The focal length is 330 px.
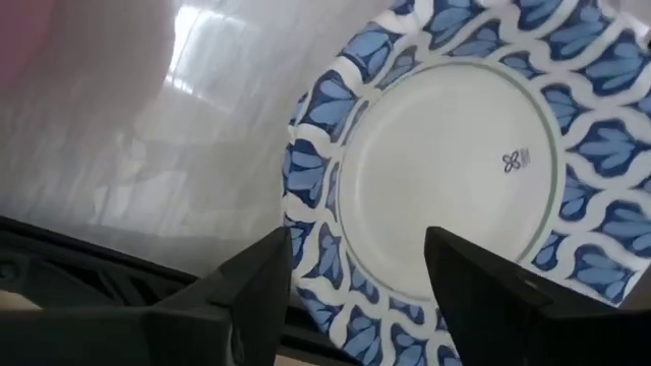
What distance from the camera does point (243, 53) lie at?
158 millimetres

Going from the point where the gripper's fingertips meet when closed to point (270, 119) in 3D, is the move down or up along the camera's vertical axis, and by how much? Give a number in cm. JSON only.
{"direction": "up", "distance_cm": 5.3}

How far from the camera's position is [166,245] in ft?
0.558

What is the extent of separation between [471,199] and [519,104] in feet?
0.175

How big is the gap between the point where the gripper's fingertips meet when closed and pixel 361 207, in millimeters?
57

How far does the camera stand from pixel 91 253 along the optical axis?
0.152m

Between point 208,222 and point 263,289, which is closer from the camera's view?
point 263,289

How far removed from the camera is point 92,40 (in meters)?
0.144

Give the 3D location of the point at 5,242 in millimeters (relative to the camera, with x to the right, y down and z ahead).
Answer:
(-138, 24, 139)

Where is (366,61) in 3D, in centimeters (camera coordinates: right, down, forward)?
(1.3, -4.3, 11.4)

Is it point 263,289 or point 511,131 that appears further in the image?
point 511,131

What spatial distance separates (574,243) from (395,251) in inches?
3.54

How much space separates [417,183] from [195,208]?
0.378ft

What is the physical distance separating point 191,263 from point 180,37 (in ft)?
0.371

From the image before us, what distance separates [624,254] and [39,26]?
0.928 ft

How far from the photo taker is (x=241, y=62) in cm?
15.9

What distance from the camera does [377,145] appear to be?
162mm

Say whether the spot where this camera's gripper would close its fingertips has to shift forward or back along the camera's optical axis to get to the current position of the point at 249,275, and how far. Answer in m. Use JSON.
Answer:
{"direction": "back", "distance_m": 0.037}

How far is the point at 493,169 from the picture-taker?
172mm

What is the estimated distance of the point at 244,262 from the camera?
0.259 feet

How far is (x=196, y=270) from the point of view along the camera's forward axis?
17.6 centimetres

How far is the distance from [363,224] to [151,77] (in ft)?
0.404

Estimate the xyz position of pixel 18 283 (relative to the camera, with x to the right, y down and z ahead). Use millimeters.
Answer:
(-128, 40, 135)

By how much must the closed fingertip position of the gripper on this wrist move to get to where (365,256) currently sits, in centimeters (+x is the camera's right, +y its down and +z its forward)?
(0.8, 1.7, 5.6)

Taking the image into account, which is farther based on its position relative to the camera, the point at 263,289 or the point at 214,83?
the point at 214,83
